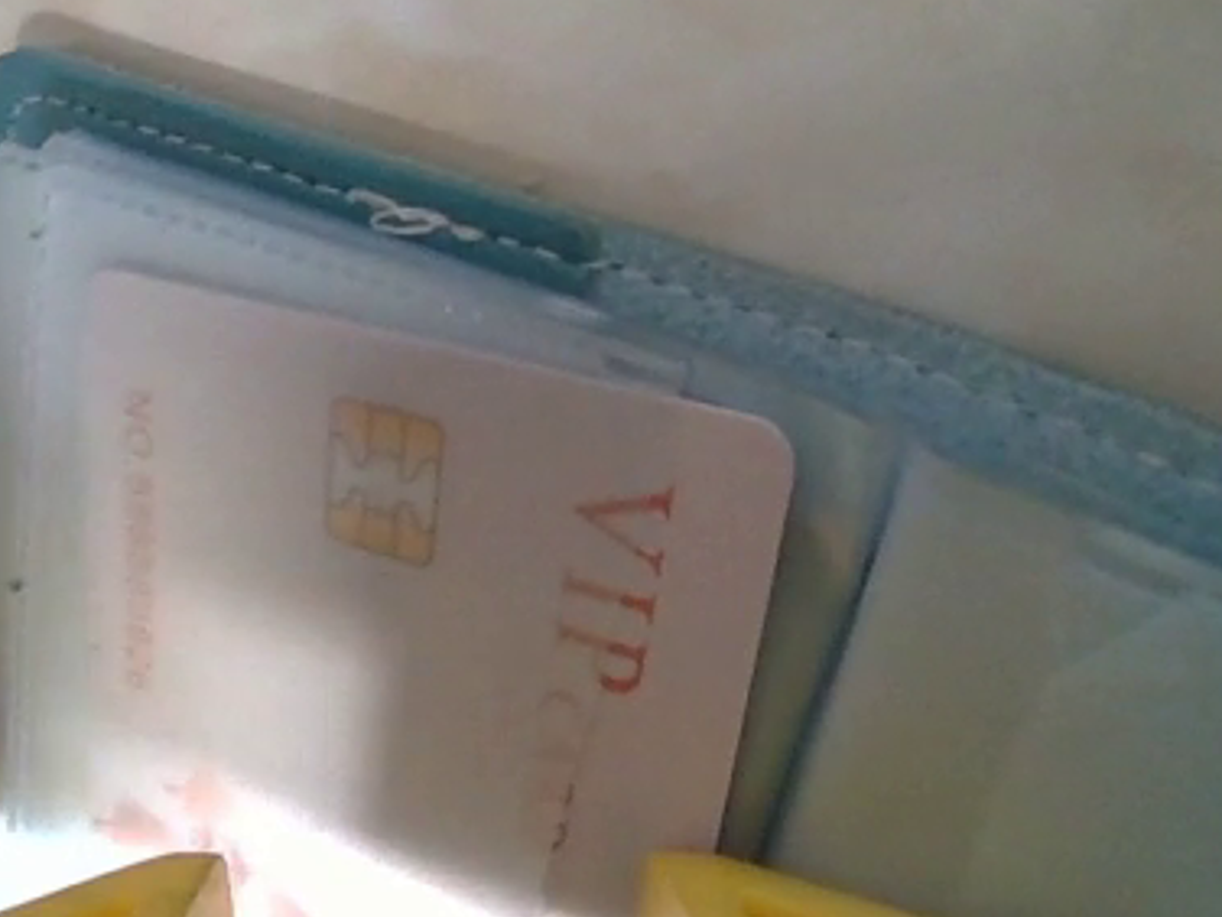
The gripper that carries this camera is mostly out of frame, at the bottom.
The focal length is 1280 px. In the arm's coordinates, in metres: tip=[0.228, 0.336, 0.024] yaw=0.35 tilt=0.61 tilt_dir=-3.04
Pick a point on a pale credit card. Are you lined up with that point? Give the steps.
Pale credit card: pixel (401, 580)
Where the gripper would land, going straight down: (482, 872)
Gap right in the image ≈ -0.007 m
Gap up in the image ≈ 0.022 m
Image right, in the arm's axes = (cos(yaw), sin(yaw)) = (cos(0.35), sin(0.35)) = (0.939, 0.343)
Image up, in the arm's axes = (-sin(yaw), cos(yaw)) = (-0.343, 0.939)
Move = gap right · image right + gap up · image up = -0.007 · (0.939, 0.343) + 0.022 · (-0.343, 0.939) = (-0.014, 0.018) m
New position = tip + move = (0.228, 0.336) + (-0.014, 0.018) = (0.214, 0.354) m
Distance to move = √((-0.014)² + 0.018²) = 0.023 m
Lined up (within 0.02 m)? 0.023 ≥ 0.02, so no
